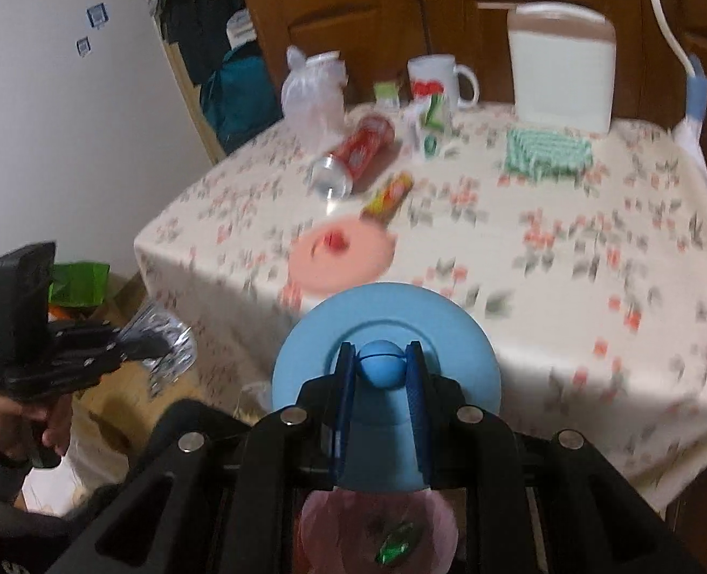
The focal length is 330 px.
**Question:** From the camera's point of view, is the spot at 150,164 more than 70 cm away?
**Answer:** yes

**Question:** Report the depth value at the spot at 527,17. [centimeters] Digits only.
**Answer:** 28.3

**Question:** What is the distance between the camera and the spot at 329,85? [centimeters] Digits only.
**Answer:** 39.5

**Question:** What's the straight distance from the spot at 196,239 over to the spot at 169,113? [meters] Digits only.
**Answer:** 1.843

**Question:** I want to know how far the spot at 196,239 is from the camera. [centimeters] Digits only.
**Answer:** 40.3

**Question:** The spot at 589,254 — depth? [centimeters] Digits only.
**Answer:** 22.5

